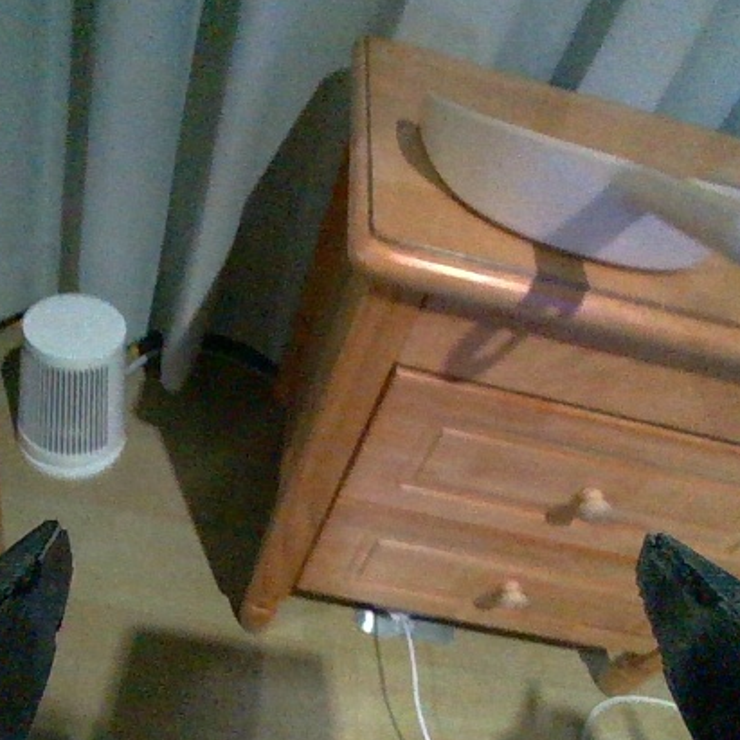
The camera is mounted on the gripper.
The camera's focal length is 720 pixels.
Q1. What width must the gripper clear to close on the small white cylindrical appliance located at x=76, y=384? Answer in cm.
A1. It measures about 11.5 cm.

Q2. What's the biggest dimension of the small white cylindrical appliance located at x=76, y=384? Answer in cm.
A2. Around 21.7 cm, longest side.

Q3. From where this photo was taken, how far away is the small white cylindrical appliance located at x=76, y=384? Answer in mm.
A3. 765 mm, roughly.

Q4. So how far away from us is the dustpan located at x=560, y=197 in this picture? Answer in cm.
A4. Looks like 41.5 cm.

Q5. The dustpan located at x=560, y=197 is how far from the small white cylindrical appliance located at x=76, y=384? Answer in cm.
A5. It comes to 52.9 cm.

